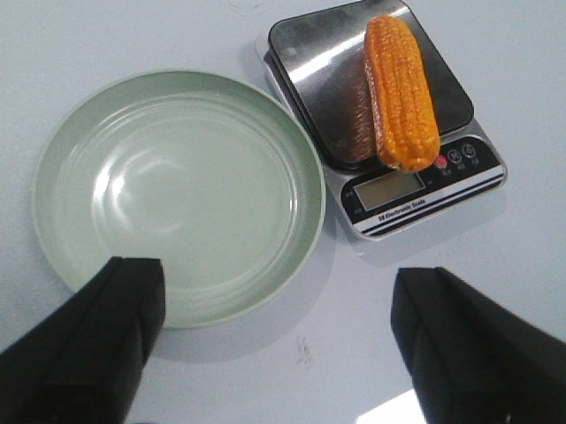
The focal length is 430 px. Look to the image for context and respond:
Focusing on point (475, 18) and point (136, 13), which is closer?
point (136, 13)

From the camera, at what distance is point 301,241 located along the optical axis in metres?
0.305

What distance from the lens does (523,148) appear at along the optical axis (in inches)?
15.55

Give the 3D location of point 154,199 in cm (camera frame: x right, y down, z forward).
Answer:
(-9.4, 0.5, 31.5)

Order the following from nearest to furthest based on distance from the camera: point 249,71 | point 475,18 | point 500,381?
point 500,381, point 249,71, point 475,18

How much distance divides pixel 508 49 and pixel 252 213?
0.317m

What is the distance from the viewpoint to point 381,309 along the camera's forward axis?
31.8cm

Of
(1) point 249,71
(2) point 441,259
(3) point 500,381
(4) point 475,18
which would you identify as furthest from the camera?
(4) point 475,18

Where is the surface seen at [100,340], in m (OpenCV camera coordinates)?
(-0.033, 0.027, 0.079)

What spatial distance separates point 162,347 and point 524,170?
33.2cm

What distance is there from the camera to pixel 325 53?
1.157ft

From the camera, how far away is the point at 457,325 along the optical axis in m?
0.087

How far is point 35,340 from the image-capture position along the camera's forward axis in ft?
0.256

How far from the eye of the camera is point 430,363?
0.085 m

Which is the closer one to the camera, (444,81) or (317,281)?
(317,281)

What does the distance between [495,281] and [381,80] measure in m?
0.179

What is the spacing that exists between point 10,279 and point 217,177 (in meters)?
0.154

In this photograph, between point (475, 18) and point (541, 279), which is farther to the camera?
point (475, 18)

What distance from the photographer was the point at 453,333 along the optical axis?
8.5 centimetres

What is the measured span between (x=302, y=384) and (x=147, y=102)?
0.775ft

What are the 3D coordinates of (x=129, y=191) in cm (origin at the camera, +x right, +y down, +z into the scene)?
(-11.1, -0.1, 31.4)

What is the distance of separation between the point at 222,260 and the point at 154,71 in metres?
0.153

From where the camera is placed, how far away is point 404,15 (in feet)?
1.255
